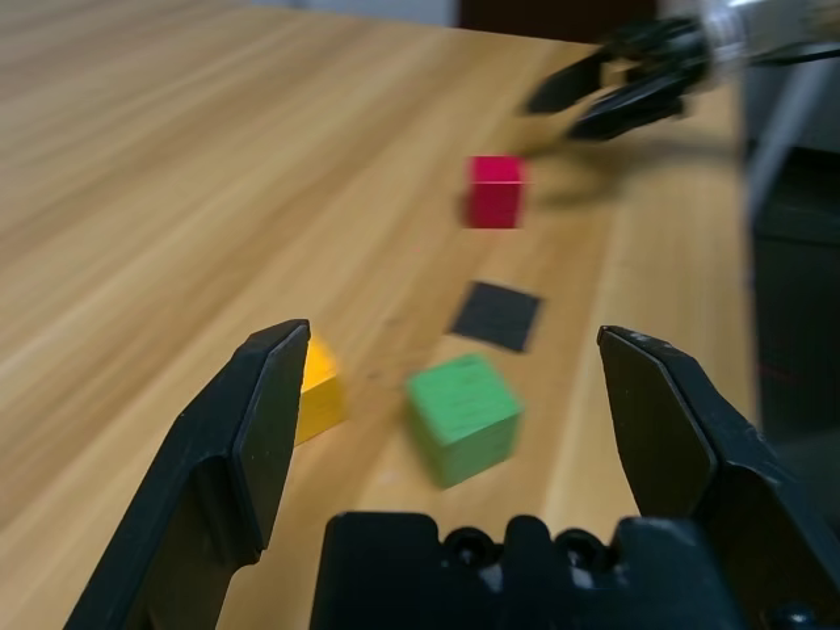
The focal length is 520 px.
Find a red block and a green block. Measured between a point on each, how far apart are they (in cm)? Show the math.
Red block: pixel (494, 204), depth: about 37.4 cm
Green block: pixel (465, 410), depth: about 22.5 cm
Difference across the image: about 12.7 cm
Depth difference = 37.4 - 22.5 = 14.9 cm
Total distance = sqrt(difference across the image^2 + depth difference^2) = sqrt(12.7^2 + 14.9^2) = 19.6 cm
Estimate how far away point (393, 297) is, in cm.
33.7
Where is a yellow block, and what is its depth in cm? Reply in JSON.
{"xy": [322, 397], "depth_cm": 24.0}
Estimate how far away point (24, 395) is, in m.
0.276
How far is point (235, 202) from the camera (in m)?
0.421
